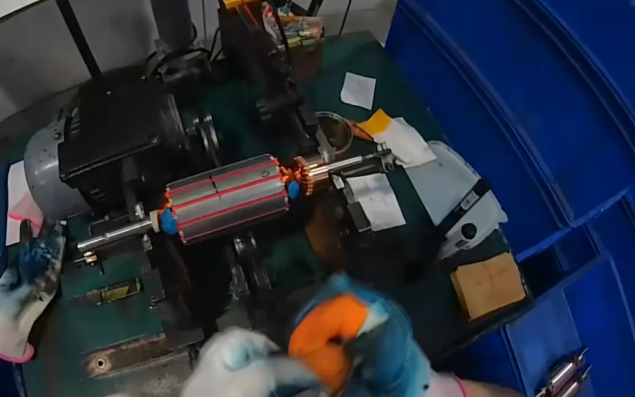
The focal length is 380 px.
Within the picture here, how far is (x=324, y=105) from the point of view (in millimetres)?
559

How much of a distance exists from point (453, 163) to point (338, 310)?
39.8 centimetres

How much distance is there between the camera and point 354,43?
2.137 ft

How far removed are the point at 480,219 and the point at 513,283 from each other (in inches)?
3.92

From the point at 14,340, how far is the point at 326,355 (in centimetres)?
40.0

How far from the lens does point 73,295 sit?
14.23 inches

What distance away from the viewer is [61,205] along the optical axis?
34.6cm

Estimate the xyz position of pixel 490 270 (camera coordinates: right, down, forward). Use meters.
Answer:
(0.233, 0.090, 0.460)

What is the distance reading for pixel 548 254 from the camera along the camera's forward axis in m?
0.96

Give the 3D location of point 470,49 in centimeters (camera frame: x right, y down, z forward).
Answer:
(22.7, -21.8, 49.0)

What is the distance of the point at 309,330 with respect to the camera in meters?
0.18

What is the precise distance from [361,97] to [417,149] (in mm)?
128

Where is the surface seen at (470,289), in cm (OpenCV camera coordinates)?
(19.8, 11.2, 44.3)

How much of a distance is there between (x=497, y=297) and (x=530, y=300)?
0.07m

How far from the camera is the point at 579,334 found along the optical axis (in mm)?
671

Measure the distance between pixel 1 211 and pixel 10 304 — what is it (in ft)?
0.60

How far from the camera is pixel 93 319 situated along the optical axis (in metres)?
0.36

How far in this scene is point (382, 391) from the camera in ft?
0.60
